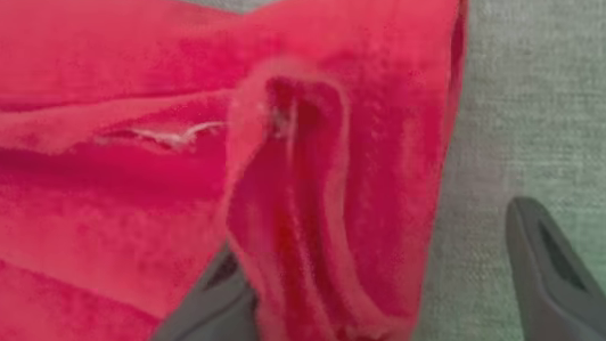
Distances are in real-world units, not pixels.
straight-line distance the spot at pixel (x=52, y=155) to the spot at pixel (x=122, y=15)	3.5 centimeters
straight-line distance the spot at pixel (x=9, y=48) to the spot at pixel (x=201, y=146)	6.0 centimeters
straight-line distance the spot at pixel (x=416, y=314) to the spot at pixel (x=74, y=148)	7.9 centimeters
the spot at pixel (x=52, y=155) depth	13.0 centimeters
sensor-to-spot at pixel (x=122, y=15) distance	13.4 centimeters
